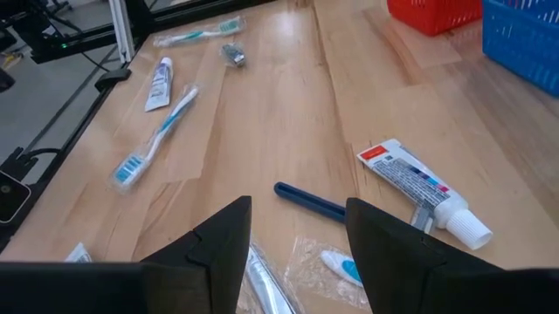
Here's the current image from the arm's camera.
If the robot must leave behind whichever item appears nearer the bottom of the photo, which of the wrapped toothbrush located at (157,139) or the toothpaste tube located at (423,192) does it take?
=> the wrapped toothbrush
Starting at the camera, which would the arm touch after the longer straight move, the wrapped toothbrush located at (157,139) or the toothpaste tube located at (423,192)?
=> the wrapped toothbrush
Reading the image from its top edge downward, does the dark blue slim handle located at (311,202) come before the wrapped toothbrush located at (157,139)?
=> no
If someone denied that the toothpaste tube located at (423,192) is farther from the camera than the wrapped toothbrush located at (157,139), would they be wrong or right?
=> right
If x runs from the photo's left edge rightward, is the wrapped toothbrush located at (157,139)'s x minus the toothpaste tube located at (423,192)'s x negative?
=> yes
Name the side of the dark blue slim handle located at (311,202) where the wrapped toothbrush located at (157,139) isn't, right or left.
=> right
